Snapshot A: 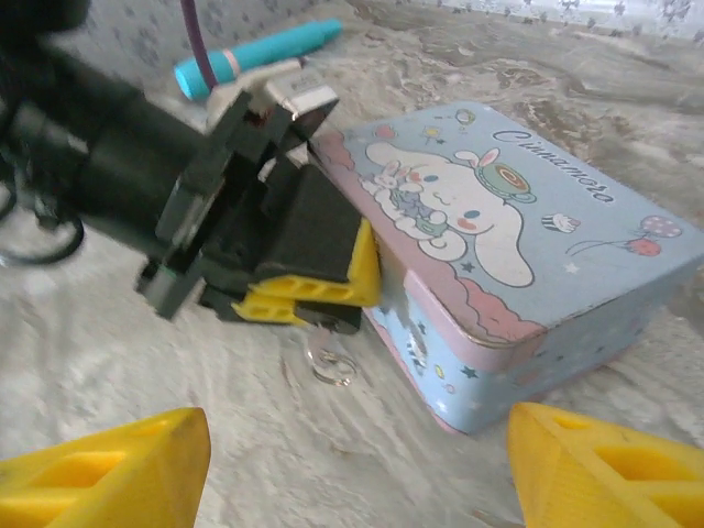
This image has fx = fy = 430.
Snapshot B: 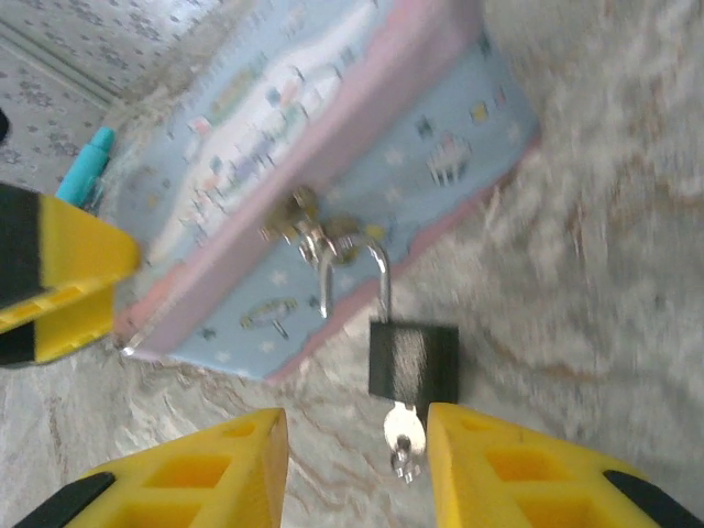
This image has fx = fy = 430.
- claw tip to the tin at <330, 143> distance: 8.1 cm
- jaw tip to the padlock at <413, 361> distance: 5.1 cm
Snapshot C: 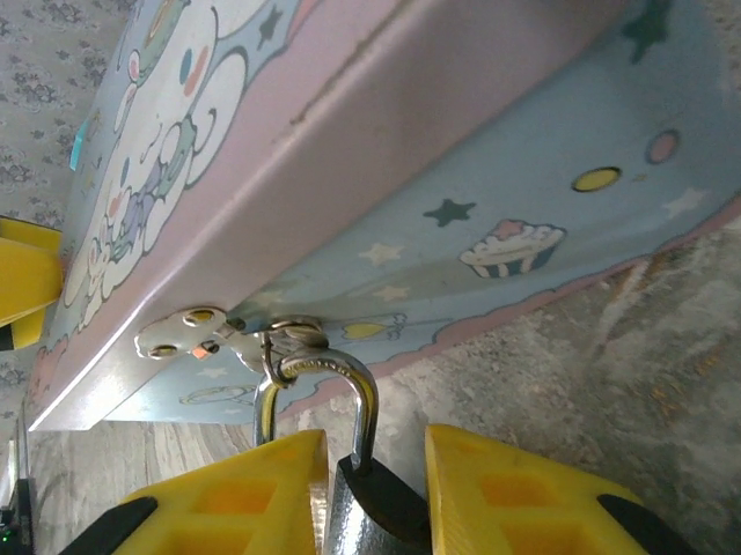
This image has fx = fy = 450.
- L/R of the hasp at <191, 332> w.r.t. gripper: Left
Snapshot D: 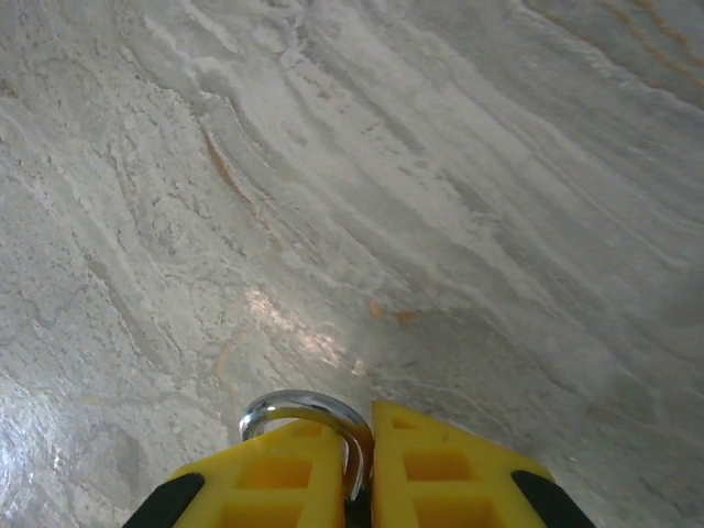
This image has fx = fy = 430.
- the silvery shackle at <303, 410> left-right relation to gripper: Left
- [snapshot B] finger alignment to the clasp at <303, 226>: Left: 1.7 cm, then up: 2.3 cm
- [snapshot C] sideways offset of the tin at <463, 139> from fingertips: Right: 0.9 cm
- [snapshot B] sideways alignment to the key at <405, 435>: Right: 1.7 cm
